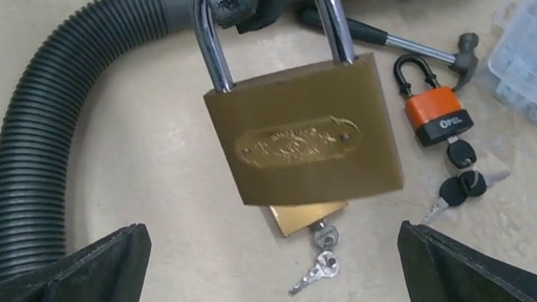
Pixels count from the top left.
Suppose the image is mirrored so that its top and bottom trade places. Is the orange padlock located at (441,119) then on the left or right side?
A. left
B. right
B.
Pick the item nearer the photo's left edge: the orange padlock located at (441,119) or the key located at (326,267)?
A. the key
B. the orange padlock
A.
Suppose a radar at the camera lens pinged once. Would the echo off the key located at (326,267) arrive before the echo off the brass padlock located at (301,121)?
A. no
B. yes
A.
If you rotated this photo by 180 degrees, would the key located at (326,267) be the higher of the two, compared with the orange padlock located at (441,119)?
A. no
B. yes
B.
